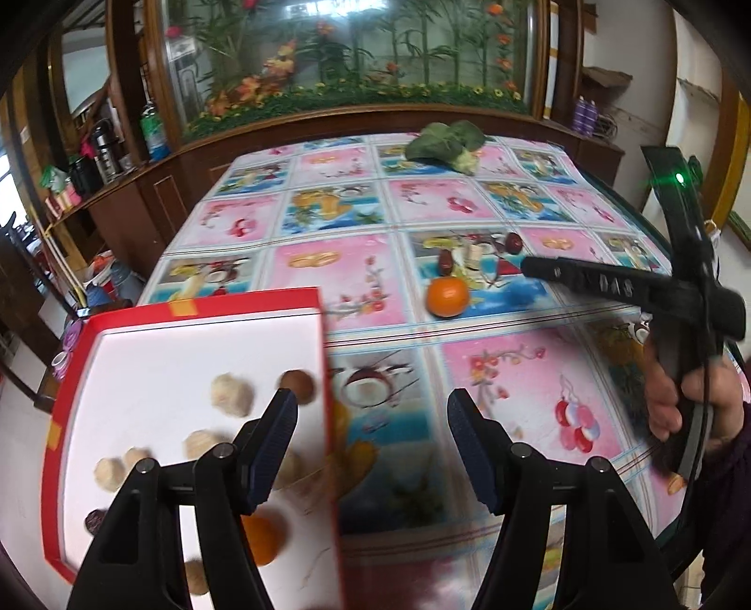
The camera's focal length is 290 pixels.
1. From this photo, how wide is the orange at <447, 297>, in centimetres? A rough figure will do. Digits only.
3
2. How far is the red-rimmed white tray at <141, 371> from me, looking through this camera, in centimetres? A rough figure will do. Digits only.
19
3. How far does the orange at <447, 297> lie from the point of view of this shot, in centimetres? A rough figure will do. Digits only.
21
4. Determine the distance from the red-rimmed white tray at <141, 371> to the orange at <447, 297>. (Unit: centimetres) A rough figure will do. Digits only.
26
